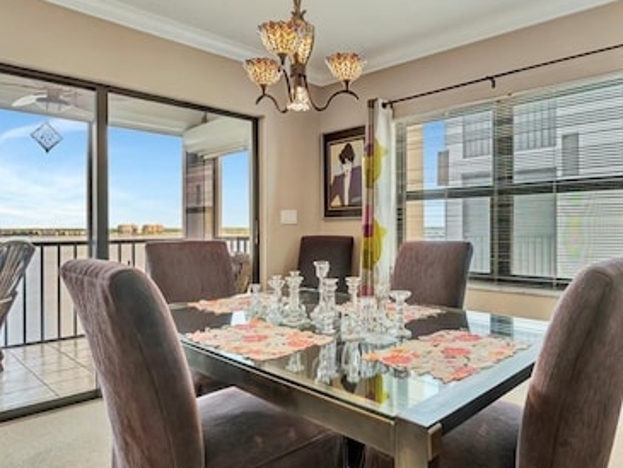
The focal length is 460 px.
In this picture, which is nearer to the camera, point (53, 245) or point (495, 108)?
point (495, 108)

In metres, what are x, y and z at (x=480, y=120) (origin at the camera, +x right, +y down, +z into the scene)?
(1.24, -0.83, 3.17)

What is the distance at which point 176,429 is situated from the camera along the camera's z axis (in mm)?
1212

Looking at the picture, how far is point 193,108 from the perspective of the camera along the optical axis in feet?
12.1

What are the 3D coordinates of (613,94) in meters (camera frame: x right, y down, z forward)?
(1.80, -0.83, 2.50)

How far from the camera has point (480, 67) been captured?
314 centimetres

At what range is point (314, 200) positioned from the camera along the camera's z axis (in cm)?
441

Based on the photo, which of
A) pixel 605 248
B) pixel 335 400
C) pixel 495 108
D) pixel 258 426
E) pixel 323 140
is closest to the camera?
pixel 335 400

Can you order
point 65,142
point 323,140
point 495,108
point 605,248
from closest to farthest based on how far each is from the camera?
point 605,248
point 495,108
point 65,142
point 323,140

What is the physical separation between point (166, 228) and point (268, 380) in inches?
126

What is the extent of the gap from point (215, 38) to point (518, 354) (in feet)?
10.2

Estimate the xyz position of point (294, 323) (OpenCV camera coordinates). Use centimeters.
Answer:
(-6, 36, 189)

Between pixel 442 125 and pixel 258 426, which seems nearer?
pixel 258 426

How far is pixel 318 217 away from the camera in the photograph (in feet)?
14.4

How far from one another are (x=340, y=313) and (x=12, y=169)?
283cm

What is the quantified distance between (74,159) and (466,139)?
2.96 m

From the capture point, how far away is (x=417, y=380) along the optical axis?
122 cm

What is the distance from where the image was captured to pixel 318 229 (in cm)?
437

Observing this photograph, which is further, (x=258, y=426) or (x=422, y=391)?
(x=258, y=426)

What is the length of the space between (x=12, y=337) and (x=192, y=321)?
319 centimetres

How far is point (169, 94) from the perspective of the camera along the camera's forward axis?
343 cm

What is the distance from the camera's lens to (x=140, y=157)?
4063 mm

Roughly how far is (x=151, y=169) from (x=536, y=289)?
3.26 meters
